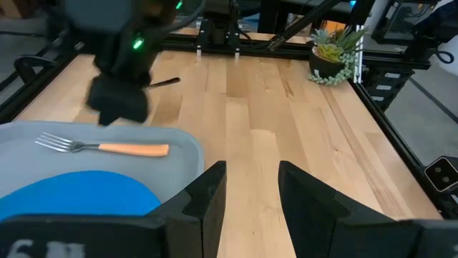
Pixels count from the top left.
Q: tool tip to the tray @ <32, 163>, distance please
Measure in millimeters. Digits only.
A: 400
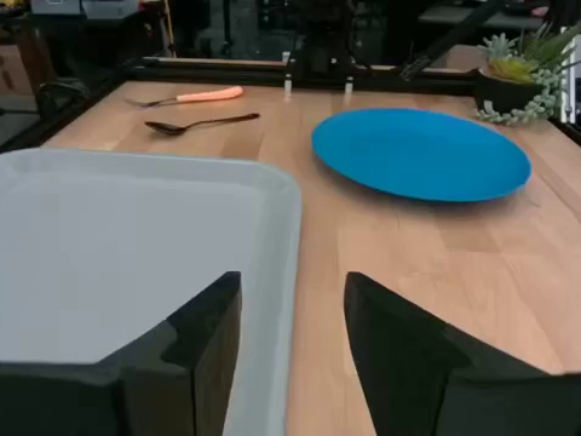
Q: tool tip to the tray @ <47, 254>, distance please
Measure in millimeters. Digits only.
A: 301
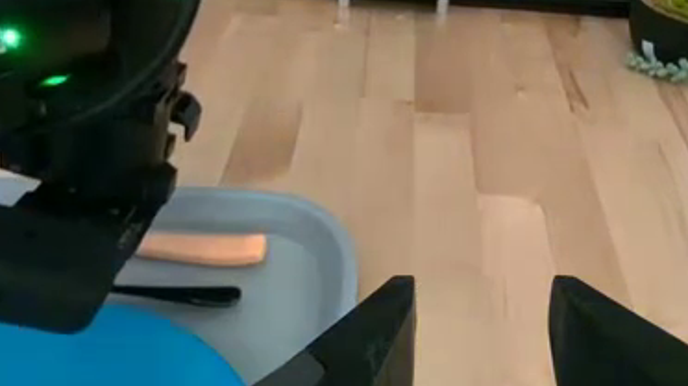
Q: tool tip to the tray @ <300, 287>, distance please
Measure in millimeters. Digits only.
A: 286
